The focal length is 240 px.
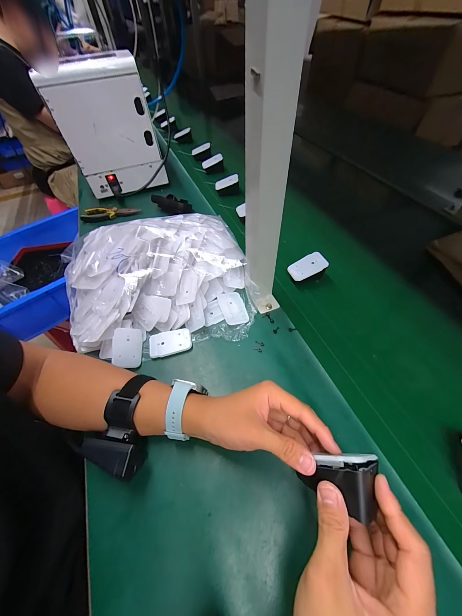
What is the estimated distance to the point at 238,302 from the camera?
43.7 cm

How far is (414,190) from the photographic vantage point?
637mm

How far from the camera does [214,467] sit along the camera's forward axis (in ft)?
0.959

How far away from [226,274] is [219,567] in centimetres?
38.9

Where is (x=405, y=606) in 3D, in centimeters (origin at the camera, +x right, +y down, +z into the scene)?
(11.2, 19.1, 15.1)

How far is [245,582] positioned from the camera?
23.4cm

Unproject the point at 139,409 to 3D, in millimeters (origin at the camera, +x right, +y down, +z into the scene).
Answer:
(-108, 119, 278)

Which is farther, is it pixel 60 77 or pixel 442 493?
pixel 60 77

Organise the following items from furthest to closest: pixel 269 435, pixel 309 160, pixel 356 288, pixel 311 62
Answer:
1. pixel 311 62
2. pixel 309 160
3. pixel 356 288
4. pixel 269 435

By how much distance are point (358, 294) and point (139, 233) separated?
41.9cm

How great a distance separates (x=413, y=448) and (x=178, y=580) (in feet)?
1.007

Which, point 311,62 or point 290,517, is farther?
point 311,62

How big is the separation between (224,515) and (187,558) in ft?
0.169

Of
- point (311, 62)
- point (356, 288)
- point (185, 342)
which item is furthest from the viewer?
point (311, 62)

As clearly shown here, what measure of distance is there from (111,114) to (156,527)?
0.806 metres

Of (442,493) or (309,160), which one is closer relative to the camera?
(442,493)

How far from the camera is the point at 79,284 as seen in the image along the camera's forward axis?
428mm

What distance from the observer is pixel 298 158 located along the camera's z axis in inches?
46.13

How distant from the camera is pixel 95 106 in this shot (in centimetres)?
55.3

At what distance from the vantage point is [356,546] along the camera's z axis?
212mm

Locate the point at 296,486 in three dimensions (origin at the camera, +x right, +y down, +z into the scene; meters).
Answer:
(0.076, 0.208, 0.275)

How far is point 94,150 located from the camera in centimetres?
61.1

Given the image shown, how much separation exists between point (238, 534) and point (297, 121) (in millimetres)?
1537
